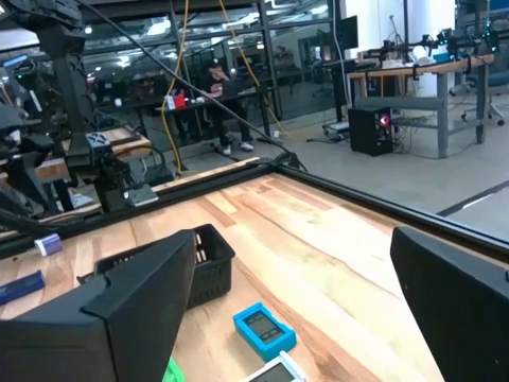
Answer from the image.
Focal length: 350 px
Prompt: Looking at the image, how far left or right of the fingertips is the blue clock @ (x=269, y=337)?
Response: About 1.1cm left.

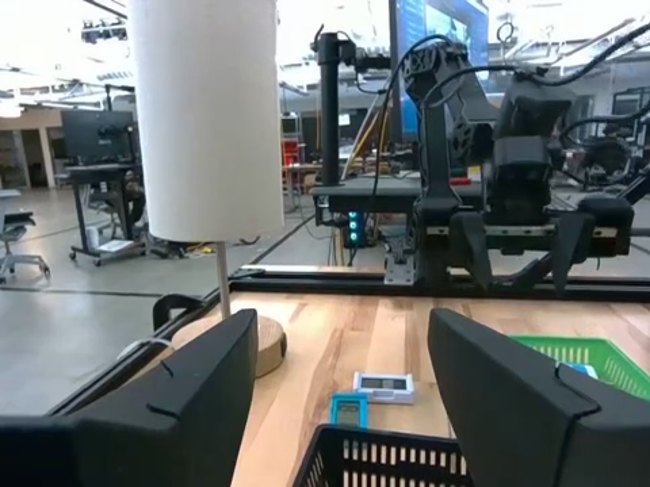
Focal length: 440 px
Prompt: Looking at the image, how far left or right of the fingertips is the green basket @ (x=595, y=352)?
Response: About 28.0cm right.

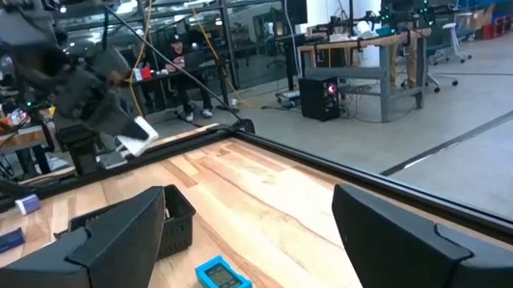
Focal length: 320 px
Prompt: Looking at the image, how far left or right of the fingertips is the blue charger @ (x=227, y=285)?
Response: About 1.1cm left.

